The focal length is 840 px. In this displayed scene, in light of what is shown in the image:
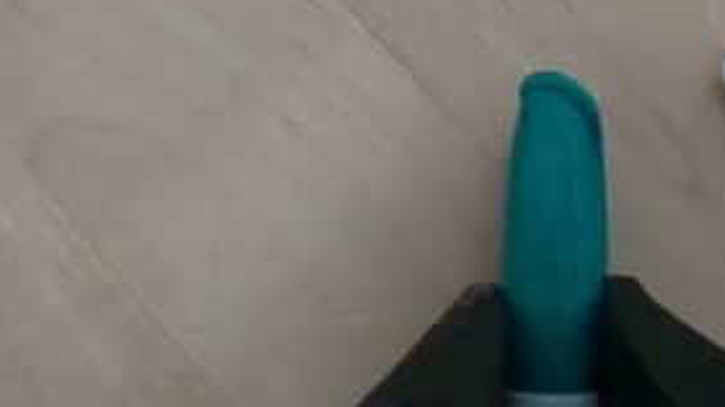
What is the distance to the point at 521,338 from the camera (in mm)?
92

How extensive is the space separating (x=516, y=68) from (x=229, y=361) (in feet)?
0.159

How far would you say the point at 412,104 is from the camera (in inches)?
3.96

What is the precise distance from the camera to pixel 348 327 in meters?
0.101

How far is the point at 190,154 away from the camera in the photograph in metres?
0.102

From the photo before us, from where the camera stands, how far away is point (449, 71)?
0.101 metres

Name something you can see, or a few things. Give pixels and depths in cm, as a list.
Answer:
- green cap (550, 208): 9.1 cm

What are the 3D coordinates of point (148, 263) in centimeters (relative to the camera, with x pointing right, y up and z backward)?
(-2.5, -0.7, -10.2)

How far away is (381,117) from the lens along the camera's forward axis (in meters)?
0.101

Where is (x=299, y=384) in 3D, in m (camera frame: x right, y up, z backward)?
(-0.007, -0.021, -0.101)

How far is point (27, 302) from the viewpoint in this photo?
101 millimetres

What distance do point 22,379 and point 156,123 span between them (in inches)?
1.29

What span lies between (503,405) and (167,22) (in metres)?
0.059

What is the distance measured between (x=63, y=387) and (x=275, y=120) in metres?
0.039

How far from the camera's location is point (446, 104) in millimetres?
100
